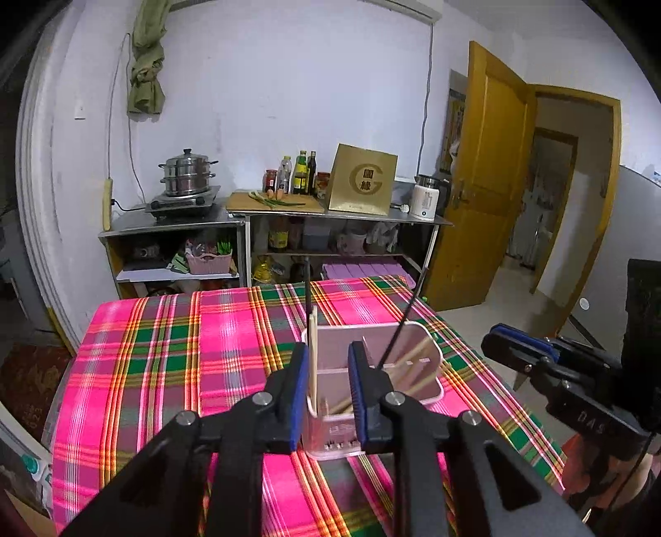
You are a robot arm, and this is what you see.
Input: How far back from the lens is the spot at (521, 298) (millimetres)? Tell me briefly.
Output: From the viewpoint of this photo, the spot at (521, 298) is 2204 millimetres away.
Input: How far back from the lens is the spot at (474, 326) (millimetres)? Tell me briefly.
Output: From the viewpoint of this photo, the spot at (474, 326) is 1689 millimetres away.
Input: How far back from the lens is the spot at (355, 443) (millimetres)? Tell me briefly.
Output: From the viewpoint of this photo, the spot at (355, 443) is 258 millimetres away.
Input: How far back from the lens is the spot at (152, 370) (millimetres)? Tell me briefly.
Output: From the viewpoint of this photo, the spot at (152, 370) is 321 millimetres away.
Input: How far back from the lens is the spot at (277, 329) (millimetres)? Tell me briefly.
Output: From the viewpoint of this photo, the spot at (277, 329) is 459 millimetres away.
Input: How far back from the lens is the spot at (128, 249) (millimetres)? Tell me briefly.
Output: From the viewpoint of this photo, the spot at (128, 249) is 1023 millimetres away.
